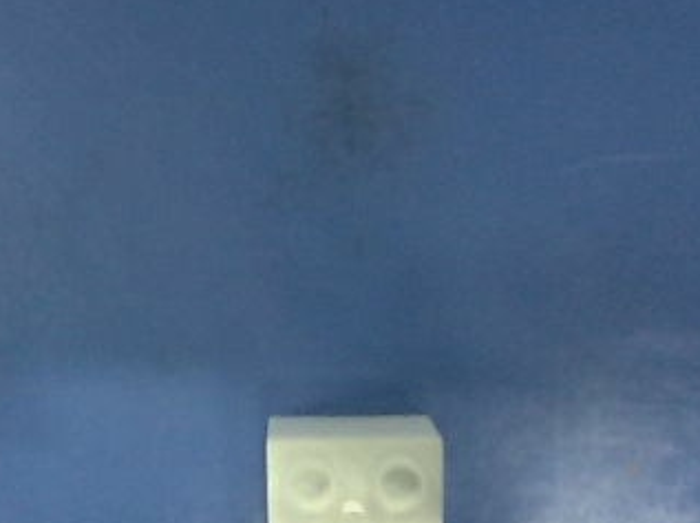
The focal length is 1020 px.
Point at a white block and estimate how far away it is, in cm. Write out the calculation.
Position in the image: (352, 482)
Opposite edges: (270, 511), (440, 511)
Span in the image = 440 - 270 = 170 px
Physical span ≈ 3.0 cm
Distance from the camera = focal length · physical span / span in the image = 1020 · 3.0 / 170 = 18.0 cm
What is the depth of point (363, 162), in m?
0.193
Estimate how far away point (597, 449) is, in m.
0.196
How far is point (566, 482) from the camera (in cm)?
19.7
